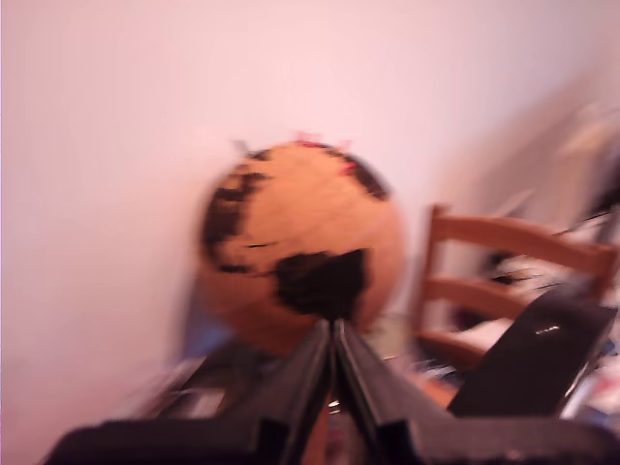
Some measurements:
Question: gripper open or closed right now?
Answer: The gripper looks closed, with its fingertips together.

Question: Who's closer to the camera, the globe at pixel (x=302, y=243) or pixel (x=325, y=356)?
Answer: pixel (x=325, y=356)

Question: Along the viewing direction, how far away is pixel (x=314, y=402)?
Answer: 9.7 cm

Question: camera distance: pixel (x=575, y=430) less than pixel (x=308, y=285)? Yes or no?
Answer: yes

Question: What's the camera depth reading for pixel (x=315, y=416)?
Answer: 9.7 cm

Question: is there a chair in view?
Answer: Yes, on the right

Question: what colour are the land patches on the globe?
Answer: Black

